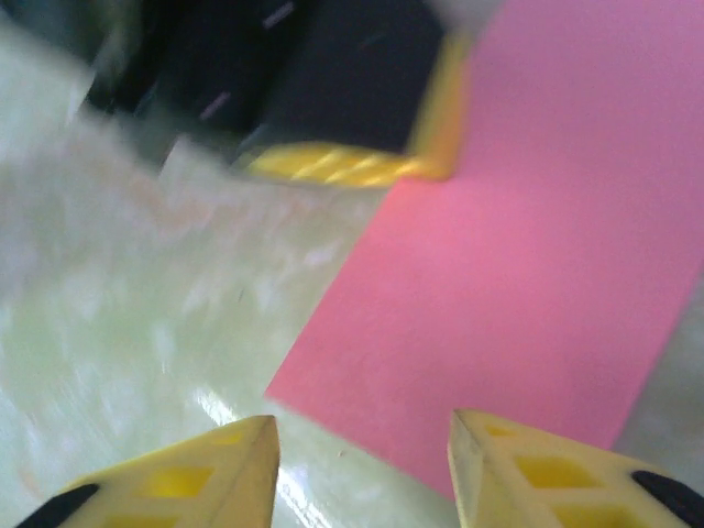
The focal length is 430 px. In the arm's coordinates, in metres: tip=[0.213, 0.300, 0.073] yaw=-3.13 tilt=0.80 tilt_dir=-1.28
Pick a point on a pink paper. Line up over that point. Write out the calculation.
Pink paper: pixel (517, 290)
Going straight down, the gripper lands at: (411, 423)
Offset right in the image ≈ 0.039 m
Offset up in the image ≈ 0.043 m
Image right, in the arm's axes = (cos(yaw), sin(yaw)) = (cos(-3.13), sin(-3.13)) = (-1.000, -0.012)
Image up, in the arm's axes = (-sin(yaw), cos(yaw)) = (0.012, -1.000)
Move = offset right * image right + offset up * image up = 0.039 * (-1.000, -0.012) + 0.043 * (0.012, -1.000) = (-0.038, -0.043) m
New position = tip + move = (0.213, 0.300) + (-0.038, -0.043) = (0.175, 0.257) m
Length of the move = sqrt((-0.038)^2 + (-0.043)^2) = 0.057 m
Lined up before moving (within 0.02 m)? 0.057 >= 0.02, so no
